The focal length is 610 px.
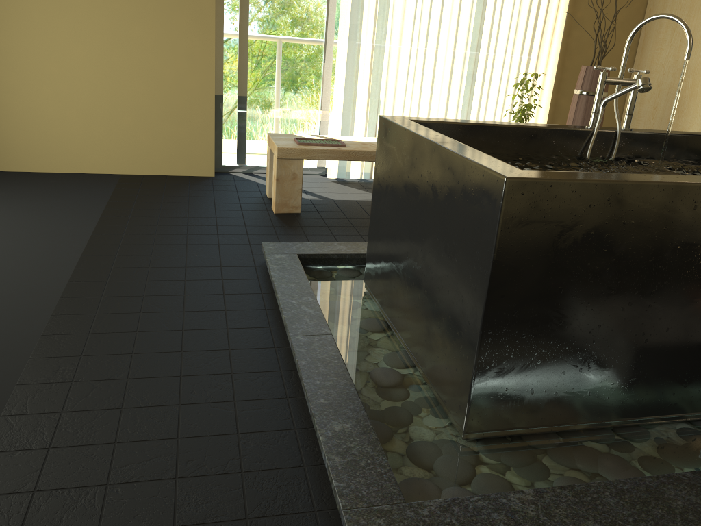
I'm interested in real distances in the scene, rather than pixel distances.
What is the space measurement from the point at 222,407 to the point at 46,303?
97cm

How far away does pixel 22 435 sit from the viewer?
61.3 inches

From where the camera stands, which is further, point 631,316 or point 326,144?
point 326,144

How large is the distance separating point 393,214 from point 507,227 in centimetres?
80

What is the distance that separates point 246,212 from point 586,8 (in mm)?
3086

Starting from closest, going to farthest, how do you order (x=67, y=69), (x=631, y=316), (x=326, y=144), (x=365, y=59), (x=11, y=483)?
1. (x=11, y=483)
2. (x=631, y=316)
3. (x=326, y=144)
4. (x=67, y=69)
5. (x=365, y=59)

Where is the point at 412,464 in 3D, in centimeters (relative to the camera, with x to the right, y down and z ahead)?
(16, 54, 155)

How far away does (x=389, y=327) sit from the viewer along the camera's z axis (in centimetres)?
229

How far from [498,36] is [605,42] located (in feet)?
2.55

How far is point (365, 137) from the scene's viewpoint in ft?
13.5

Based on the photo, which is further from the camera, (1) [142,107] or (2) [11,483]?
(1) [142,107]

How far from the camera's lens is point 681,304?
1.65 metres

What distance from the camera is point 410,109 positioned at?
4544mm

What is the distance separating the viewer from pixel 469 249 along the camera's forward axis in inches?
62.5

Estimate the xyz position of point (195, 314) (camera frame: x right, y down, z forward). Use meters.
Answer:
(-0.59, 0.23, 2.29)

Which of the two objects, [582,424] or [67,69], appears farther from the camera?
[67,69]

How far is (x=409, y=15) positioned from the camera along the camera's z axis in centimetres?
432

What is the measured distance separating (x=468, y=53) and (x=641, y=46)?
57.7 inches

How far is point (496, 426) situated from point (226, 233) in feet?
6.48

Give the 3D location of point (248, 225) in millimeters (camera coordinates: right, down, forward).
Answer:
(-569, -156, 3373)

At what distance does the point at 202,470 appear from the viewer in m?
1.49

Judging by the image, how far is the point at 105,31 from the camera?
393cm

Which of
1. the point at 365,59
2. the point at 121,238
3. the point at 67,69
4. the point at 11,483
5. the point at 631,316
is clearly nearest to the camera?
the point at 11,483
